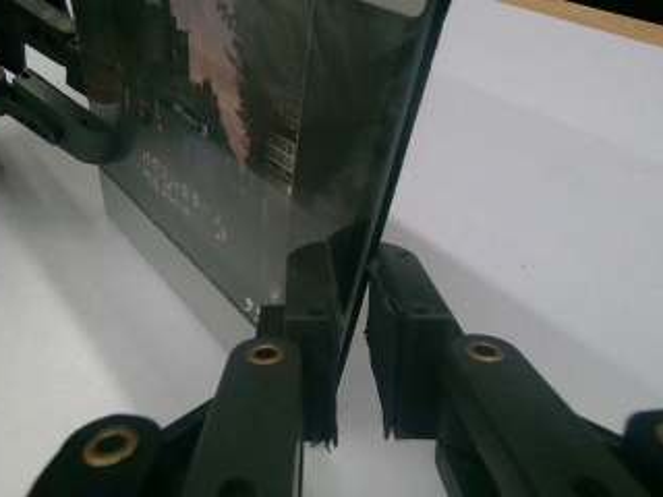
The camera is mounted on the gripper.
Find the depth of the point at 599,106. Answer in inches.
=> 11.2
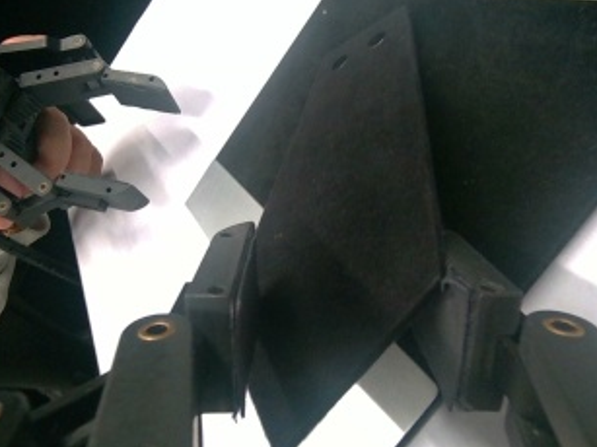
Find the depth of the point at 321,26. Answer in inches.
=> 7.6
